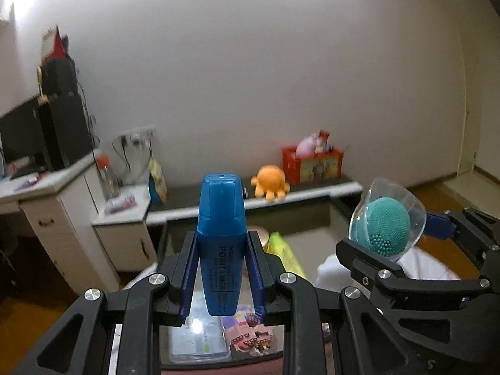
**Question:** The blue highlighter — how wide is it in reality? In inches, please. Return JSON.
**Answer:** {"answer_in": 1.0}

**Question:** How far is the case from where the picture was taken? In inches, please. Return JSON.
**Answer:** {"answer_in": 3.8}

